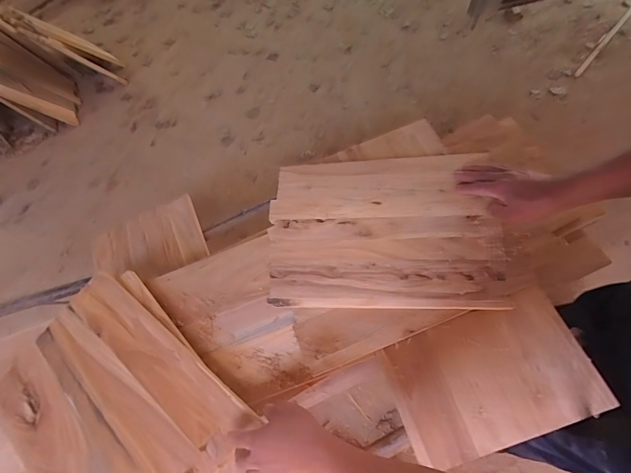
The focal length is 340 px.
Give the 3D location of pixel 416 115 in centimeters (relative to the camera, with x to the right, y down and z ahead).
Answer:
(50.4, -60.4, 167.5)

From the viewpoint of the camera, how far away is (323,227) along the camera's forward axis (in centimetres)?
64.3

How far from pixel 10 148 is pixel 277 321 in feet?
6.03

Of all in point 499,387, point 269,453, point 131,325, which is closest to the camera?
point 269,453

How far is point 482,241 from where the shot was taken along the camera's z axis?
1.873 feet

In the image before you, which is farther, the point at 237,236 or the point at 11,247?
the point at 11,247

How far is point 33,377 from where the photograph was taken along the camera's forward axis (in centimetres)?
60.1

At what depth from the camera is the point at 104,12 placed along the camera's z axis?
2045 mm

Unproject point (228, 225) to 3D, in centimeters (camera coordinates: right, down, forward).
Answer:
(-23.0, -2.8, 88.7)

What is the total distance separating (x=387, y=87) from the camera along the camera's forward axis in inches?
65.87

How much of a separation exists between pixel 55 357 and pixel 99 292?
0.424ft

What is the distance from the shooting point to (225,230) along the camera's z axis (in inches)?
35.01

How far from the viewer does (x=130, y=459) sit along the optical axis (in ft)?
1.72

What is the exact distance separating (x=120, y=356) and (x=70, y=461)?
6.46 inches

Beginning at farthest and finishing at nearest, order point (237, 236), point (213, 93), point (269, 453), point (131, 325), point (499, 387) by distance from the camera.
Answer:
point (213, 93)
point (237, 236)
point (131, 325)
point (499, 387)
point (269, 453)

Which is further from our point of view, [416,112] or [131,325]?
[416,112]

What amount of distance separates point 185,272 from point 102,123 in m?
1.47

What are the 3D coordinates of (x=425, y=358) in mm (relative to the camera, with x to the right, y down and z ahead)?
(178, 199, 547)

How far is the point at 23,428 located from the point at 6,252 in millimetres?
1210

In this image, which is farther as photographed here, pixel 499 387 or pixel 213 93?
pixel 213 93

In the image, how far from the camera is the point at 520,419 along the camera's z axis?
0.49 m

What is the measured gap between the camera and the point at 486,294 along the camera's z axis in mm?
538

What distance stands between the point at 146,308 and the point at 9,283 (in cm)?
118.6
